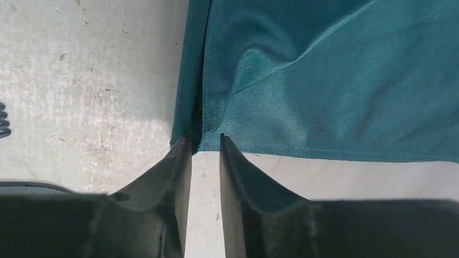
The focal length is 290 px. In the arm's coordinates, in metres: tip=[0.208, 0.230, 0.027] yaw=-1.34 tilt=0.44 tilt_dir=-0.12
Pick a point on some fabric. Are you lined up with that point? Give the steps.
Fabric: at (334, 68)
Going straight down, the gripper lands at: (201, 130)
Offset right in the image ≈ 0.077 m
Offset up in the image ≈ 0.030 m
Image right, in the arm's axes = (cos(yaw), sin(yaw)) = (cos(-1.34), sin(-1.34)) = (0.229, -0.973)
Image up, in the arm's axes = (-sin(yaw), cos(yaw)) = (0.973, 0.229)
Move = offset right × image right + offset up × image up = 0.077 × (0.229, -0.973) + 0.030 × (0.973, 0.229) = (0.047, -0.068) m
Goal = tip + move = (0.208, 0.230) + (0.047, -0.068) = (0.255, 0.162) m
Distance to move = √(0.047² + (-0.068)²) = 0.083 m
Lined up (within 0.02 m)? 0.083 ≥ 0.02, so no
